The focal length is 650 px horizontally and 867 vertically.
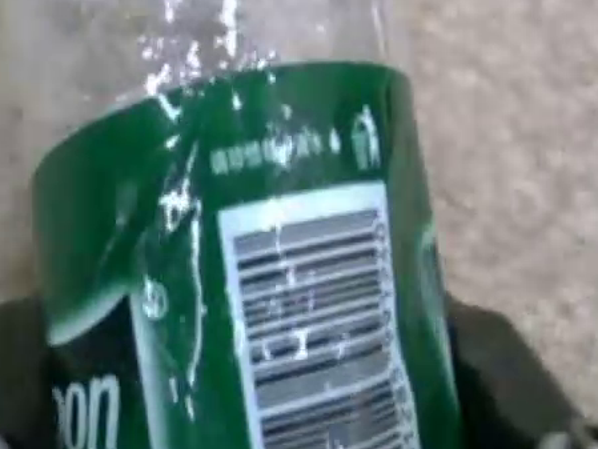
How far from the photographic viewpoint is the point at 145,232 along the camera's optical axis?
89 millimetres

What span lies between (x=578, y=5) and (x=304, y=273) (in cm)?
9.8

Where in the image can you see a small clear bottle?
(245, 360)

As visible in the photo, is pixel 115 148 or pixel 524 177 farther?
pixel 524 177

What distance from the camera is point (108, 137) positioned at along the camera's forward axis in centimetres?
9.1

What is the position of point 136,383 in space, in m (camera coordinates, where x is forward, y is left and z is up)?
(0.087, 0.023, -0.017)

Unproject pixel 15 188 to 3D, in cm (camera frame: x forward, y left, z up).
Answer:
(11.6, 5.4, 0.5)

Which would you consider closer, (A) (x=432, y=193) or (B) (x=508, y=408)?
(B) (x=508, y=408)

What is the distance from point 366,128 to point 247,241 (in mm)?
24

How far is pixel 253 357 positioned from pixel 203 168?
0.069ft

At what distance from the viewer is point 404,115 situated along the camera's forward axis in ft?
0.356

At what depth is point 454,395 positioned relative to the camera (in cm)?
10.8

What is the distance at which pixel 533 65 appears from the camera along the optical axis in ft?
0.504

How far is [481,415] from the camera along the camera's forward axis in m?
0.104

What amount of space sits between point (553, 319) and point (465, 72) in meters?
0.044

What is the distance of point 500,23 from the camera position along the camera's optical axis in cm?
15.2

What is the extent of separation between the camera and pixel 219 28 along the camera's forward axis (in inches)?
3.63
